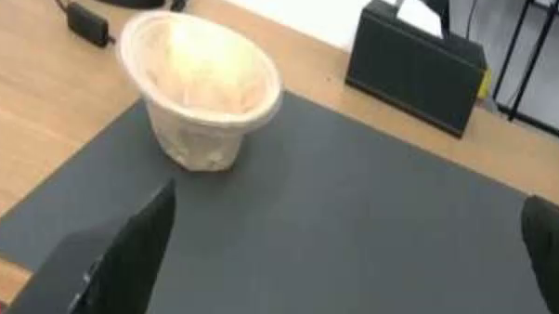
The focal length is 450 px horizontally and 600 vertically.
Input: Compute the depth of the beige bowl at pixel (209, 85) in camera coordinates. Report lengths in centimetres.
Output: 48.4 centimetres
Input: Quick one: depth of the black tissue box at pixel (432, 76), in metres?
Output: 0.659 metres
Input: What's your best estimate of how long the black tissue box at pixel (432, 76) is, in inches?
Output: 7.4 inches
